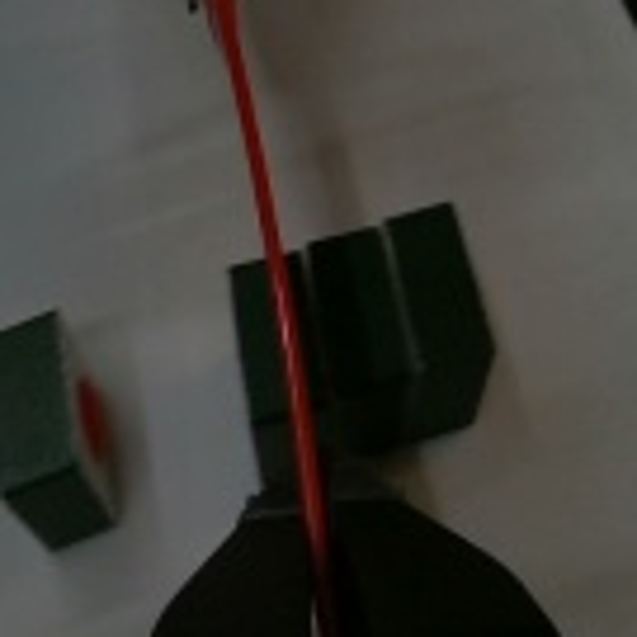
Based on this photo, what's the distance between the larger dark green sushi block seen at (356, 337) and the point at (511, 87) (m)? A rough figure will do.

0.11

distance camera the larger dark green sushi block seen at (356, 337)
Answer in m. A rough figure will do.

0.18

How much distance lies between the point at (200, 54) and the point at (629, 106), point to point (m)? A rough figure will do.

0.15

how far past the point at (408, 464) is the point at (200, 54), depth-wise
Answer in m. A rough figure will do.

0.06

Depth estimate for the point at (483, 516), please. Answer in m. A rough figure will do.

0.20

Of the point at (209, 304) and the point at (44, 63), which has the smaller depth?

point at (209, 304)

